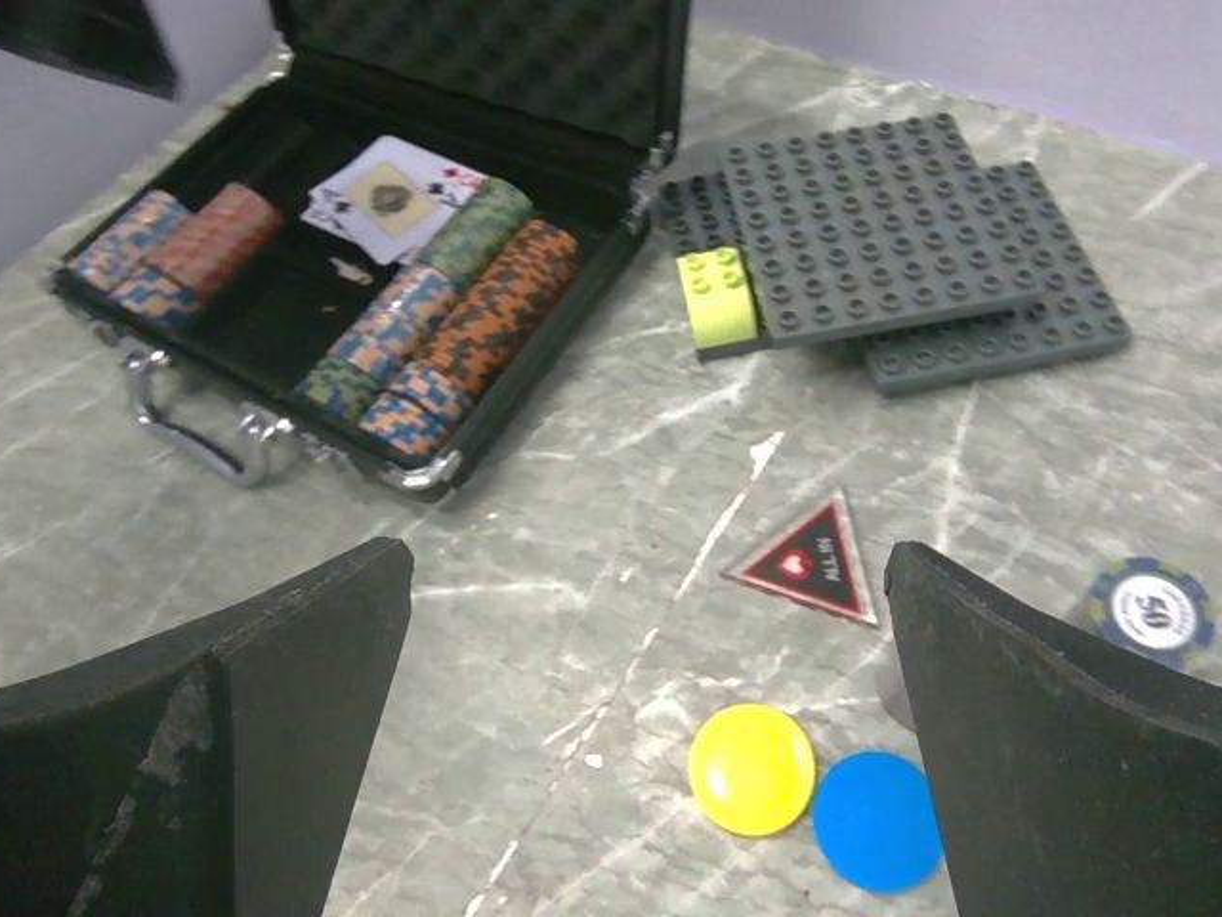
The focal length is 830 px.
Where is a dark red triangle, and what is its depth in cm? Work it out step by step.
Pixel: (804, 564)
Endpoints: (753, 587), (860, 558)
Size in pixels = sqrt((860 - 753)^2 + (587 - 558)^2) = 111 px
Real size ≈ 5.0 cm
Depth = focal length * real size / size in pixels = 830 * 5.0 / 111 = 37.4 cm
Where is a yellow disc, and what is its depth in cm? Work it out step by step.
Pixel: (753, 768)
Endpoints: (753, 703), (753, 835)
Size in pixels = 835 - 703 = 132 px
Real size ≈ 5.0 cm
Depth = focal length * real size / size in pixels = 830 * 5.0 / 132 = 31.4 cm
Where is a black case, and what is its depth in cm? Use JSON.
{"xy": [527, 86], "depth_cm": 47.9}
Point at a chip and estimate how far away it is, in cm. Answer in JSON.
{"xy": [1146, 600], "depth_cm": 28.5}
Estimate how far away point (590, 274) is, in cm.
43.7
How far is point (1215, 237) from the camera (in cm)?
44.1
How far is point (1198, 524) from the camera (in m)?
0.364
